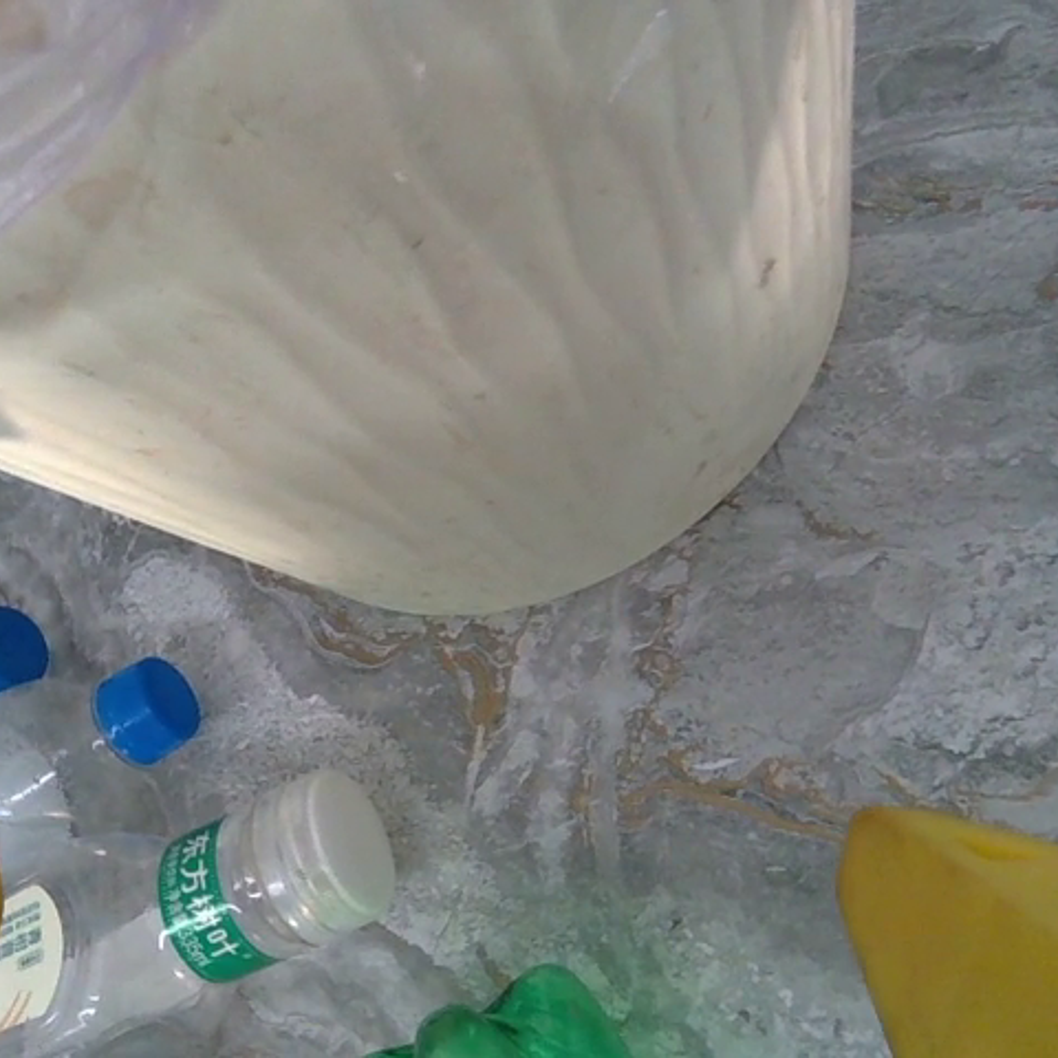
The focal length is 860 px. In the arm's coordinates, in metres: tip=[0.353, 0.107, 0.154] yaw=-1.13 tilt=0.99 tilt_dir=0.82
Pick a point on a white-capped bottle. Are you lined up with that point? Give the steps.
White-capped bottle: at (309, 860)
Going straight down, the gripper lands at: (701, 895)
Offset right in the picture ≈ -0.081 m
Offset up in the picture ≈ 0.009 m
Picture right, in the arm's axes = (cos(yaw), sin(yaw)) = (cos(-1.13), sin(-1.13)) = (0.427, -0.904)
Picture up, in the arm's axes = (-sin(yaw), cos(yaw)) = (0.904, 0.427)
Move = offset right × picture right + offset up × picture up = -0.081 × (0.427, -0.904) + 0.009 × (0.904, 0.427) = (-0.026, 0.077) m
Goal = tip + move = (0.353, 0.107) + (-0.026, 0.077) = (0.327, 0.184) m
Distance to move = √((-0.026)² + 0.077²) = 0.081 m
Lined up (within 0.02 m)? 0.081 ≥ 0.02, so no
